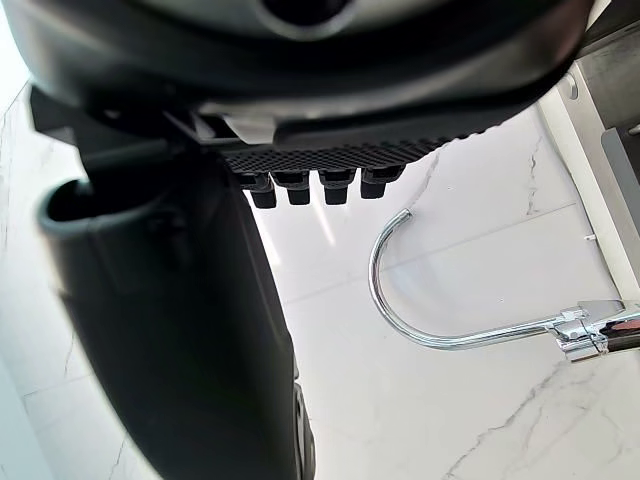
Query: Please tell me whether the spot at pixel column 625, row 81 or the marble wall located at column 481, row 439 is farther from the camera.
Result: the marble wall located at column 481, row 439
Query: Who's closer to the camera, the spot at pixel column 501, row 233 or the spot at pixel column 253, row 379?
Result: the spot at pixel column 253, row 379
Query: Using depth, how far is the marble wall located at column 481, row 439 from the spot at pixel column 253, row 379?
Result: 0.474 m
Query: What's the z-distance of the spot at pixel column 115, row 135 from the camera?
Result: 0.049 m
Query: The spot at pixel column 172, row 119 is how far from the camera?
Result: 0.051 m
